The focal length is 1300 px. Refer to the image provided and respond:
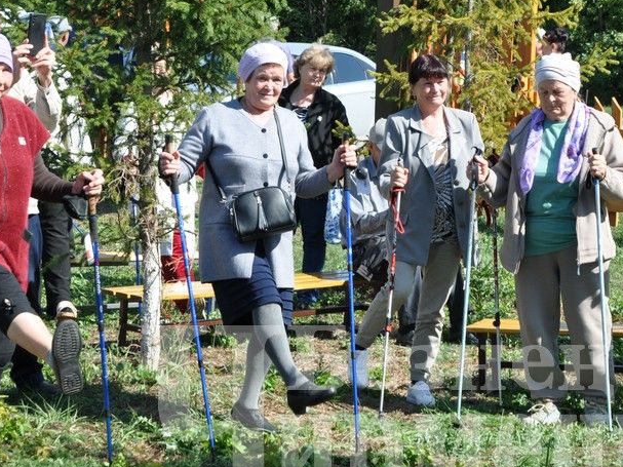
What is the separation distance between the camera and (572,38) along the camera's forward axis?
110 ft

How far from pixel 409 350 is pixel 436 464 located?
2.93 metres

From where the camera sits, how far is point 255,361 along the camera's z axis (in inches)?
260

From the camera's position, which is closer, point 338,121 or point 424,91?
point 424,91

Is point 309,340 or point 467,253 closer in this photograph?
point 467,253

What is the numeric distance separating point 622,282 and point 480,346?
336 cm

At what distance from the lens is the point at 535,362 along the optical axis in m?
7.34

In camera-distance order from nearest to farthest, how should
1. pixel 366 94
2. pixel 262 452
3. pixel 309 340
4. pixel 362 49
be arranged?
pixel 262 452 < pixel 309 340 < pixel 366 94 < pixel 362 49

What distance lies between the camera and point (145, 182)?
766 cm

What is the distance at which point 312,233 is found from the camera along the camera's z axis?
10.1 m

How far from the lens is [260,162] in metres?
6.57

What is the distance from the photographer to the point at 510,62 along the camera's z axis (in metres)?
9.43

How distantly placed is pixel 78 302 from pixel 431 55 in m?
4.20

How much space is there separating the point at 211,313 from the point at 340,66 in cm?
930

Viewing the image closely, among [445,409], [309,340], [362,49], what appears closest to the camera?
[445,409]

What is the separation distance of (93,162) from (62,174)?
0.68ft

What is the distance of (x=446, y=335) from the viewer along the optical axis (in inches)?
371

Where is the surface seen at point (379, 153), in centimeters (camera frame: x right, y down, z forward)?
(43, -51, 829)

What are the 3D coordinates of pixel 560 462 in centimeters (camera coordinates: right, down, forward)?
(115, 105, 600)

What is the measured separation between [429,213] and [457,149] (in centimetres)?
41

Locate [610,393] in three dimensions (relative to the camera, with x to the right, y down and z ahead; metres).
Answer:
(1.62, 0.87, 7.06)

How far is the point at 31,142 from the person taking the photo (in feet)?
20.1

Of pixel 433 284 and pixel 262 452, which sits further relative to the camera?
pixel 433 284
